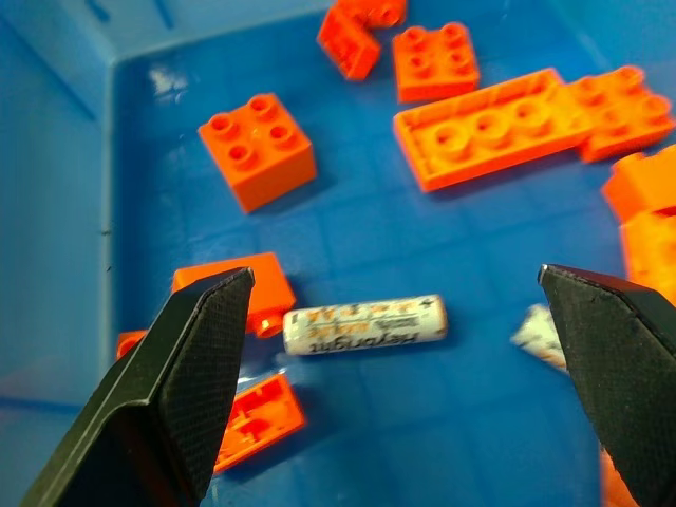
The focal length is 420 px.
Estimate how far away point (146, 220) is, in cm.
16.4
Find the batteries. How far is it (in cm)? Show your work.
Pixel: (365, 324)
Edge pixels: (284, 334), (446, 317)
Size in pixels = √((446 − 284)² + (334 − 317)²) = 163 px
Real size ≈ 5.1 cm
Distance from the camera = focal length × real size ÷ size in pixels = 420 × 5.1 ÷ 163 = 13.1 cm
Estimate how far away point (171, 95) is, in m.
0.191
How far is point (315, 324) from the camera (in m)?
0.131
